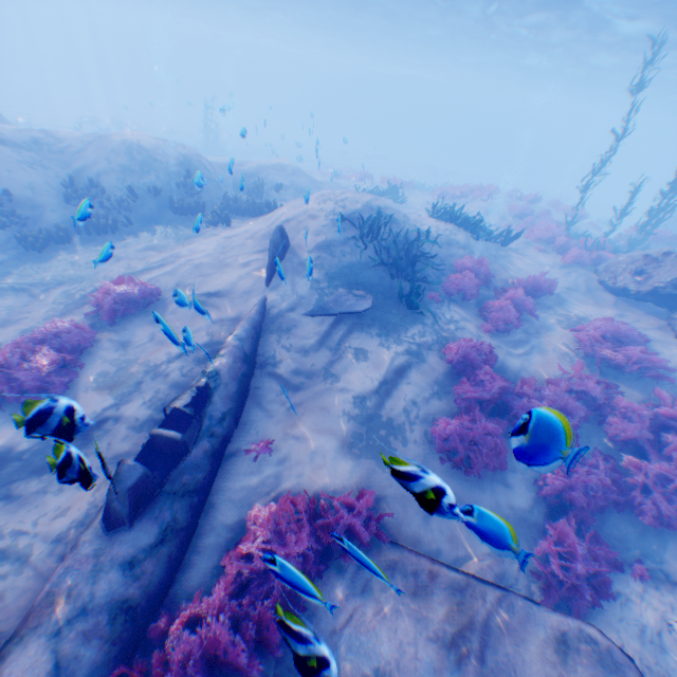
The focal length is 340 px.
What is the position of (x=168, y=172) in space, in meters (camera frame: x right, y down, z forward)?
(-6.79, -6.62, 13.53)

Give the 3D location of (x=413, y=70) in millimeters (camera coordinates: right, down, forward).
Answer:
(13425, -48274, 60938)

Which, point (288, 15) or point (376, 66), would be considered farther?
point (376, 66)

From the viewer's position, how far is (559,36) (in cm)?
2620

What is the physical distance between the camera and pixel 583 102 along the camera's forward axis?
57.3m

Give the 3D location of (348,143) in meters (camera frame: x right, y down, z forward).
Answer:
(1.86, -36.07, 62.56)

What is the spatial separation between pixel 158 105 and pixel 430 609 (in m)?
80.5

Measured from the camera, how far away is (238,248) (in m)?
10.3

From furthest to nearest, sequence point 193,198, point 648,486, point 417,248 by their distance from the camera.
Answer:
point 193,198, point 417,248, point 648,486

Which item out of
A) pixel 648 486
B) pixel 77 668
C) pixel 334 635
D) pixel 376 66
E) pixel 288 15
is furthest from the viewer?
pixel 376 66

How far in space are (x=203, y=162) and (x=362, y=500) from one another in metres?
15.3

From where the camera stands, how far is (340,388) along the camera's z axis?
7176 millimetres

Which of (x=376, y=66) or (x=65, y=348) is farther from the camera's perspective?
(x=376, y=66)

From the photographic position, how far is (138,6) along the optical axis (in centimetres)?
5284

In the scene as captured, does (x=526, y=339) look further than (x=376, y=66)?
No

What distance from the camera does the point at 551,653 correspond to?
410 cm

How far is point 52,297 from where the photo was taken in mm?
8875

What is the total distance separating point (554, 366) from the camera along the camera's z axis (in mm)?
8727

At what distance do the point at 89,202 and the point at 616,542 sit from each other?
11.3 meters

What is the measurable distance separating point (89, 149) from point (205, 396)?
12.5m

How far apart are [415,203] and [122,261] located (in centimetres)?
1824

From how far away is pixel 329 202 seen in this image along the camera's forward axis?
435 inches

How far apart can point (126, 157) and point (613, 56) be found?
1526 inches
